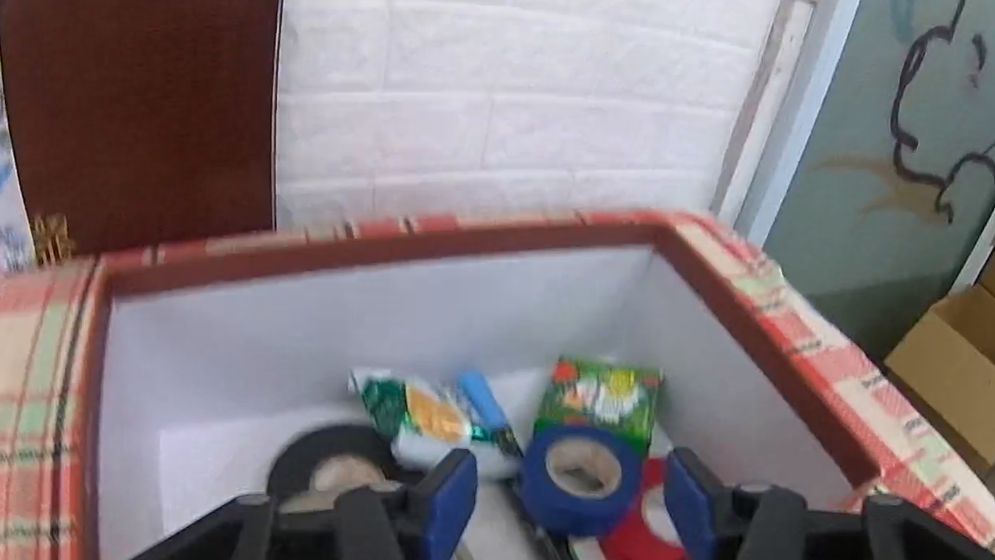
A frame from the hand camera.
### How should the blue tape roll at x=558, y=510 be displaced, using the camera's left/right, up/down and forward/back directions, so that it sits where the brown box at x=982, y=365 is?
right by 771 millimeters, up by 1 millimeter, forward by 658 millimeters

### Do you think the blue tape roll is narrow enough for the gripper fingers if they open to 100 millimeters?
yep

